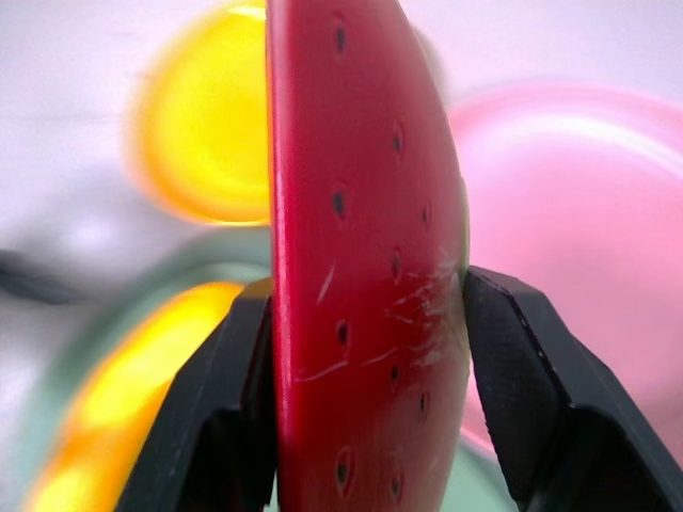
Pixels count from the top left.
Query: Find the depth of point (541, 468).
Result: Roughly 0.065 meters.
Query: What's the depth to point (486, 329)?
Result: Roughly 0.085 meters.
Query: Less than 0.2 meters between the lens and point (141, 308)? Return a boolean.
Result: False
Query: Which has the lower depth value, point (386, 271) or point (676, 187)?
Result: Point (386, 271).
